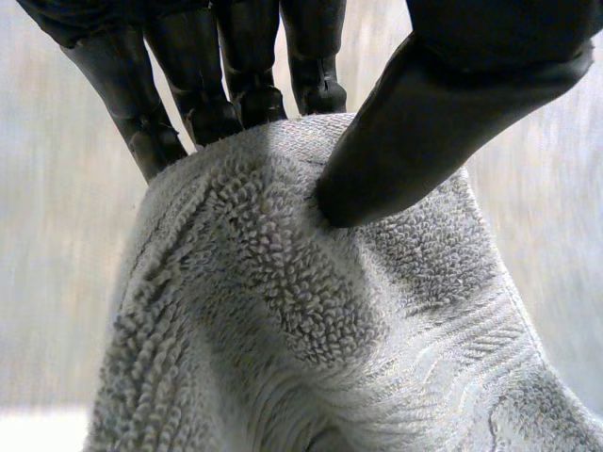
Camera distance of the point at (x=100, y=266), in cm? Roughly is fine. 48
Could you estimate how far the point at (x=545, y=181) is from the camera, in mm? 800
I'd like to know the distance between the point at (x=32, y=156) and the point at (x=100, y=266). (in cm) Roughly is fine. 15
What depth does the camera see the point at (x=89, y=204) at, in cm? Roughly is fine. 47
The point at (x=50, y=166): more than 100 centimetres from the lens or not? No.
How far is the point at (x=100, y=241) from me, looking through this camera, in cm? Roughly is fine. 48
